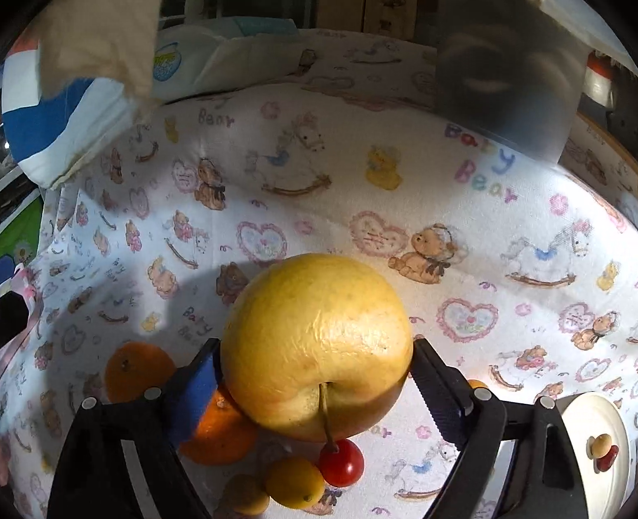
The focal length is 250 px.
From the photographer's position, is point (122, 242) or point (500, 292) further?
point (122, 242)

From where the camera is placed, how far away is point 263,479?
0.084m

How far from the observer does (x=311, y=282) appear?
9.0 cm

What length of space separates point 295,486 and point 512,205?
148 millimetres

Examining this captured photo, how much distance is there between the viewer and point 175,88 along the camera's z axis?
10.9 cm

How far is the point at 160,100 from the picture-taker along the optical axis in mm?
118

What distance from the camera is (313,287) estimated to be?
88 millimetres

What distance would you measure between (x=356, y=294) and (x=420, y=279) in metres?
0.049

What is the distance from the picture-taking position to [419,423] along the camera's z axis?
0.123 metres

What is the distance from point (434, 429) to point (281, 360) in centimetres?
11.8

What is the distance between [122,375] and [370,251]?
0.480ft

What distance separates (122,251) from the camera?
212 millimetres

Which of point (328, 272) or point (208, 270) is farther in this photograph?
point (208, 270)

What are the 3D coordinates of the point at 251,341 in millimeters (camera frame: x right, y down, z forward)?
(-23, 28, 83)

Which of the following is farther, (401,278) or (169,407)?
(401,278)

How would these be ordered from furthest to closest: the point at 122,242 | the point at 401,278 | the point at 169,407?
the point at 122,242, the point at 401,278, the point at 169,407

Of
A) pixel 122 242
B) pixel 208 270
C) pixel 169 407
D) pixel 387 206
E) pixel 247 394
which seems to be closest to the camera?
pixel 169 407

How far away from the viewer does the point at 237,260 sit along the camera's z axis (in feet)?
0.548

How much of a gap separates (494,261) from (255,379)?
0.111 m

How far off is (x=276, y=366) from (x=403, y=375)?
52 mm

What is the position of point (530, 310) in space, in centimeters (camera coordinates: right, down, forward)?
(11.1, 2.5, 9.7)

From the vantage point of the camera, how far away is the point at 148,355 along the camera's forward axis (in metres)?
0.107

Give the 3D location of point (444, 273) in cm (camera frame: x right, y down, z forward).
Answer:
(6.0, 0.6, 11.1)
